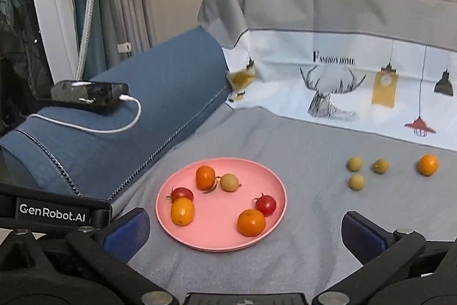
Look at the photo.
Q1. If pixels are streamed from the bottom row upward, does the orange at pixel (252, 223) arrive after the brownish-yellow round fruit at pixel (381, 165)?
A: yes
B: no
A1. B

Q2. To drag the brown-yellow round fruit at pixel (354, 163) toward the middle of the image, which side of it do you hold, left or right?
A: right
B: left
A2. B

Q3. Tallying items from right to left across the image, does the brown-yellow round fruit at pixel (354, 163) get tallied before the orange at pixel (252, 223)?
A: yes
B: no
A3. A

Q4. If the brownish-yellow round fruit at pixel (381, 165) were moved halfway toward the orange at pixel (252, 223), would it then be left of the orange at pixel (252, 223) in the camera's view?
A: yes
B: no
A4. B

